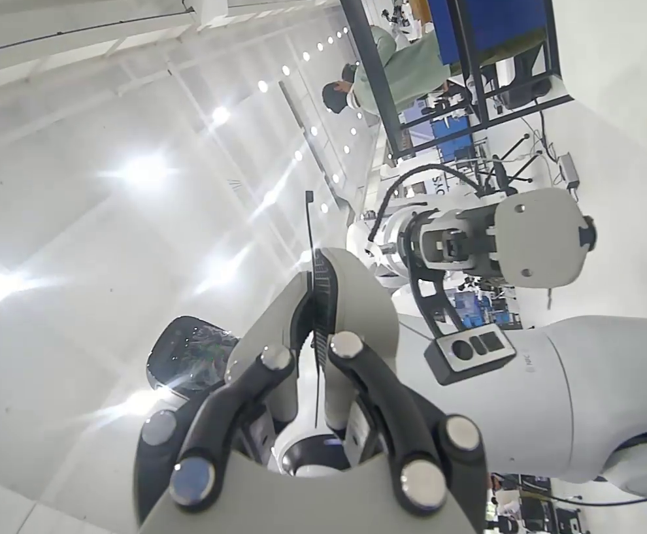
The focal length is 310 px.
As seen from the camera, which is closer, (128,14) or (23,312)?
(23,312)

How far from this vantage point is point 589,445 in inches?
15.29

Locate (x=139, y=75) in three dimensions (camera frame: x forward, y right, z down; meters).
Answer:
(3.388, -2.083, -2.214)

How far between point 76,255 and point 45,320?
0.622 m

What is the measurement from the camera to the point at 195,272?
365.4cm

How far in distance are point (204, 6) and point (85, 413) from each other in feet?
16.230

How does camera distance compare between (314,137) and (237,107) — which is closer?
(237,107)

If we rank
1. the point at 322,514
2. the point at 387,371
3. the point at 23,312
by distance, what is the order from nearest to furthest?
the point at 322,514 → the point at 387,371 → the point at 23,312

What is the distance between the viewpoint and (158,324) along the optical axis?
3.214 meters

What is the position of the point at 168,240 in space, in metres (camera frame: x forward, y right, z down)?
(3.430, -1.698, -0.309)

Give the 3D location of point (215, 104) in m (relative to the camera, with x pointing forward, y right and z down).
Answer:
(4.211, -1.432, -2.249)

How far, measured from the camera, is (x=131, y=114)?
10.660 ft

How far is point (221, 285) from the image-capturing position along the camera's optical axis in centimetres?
392.7

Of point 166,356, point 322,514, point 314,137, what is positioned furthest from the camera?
point 314,137

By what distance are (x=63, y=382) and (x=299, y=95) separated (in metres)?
5.696

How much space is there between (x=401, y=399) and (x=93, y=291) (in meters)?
3.435

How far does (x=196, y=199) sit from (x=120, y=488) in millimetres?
3156

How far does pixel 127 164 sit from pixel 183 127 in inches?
37.63

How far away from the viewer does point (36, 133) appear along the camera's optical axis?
99.53 inches

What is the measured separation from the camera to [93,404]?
2625 mm

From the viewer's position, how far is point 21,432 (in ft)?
7.150

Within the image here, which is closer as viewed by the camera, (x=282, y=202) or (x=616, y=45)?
(x=616, y=45)

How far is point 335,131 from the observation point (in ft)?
21.111
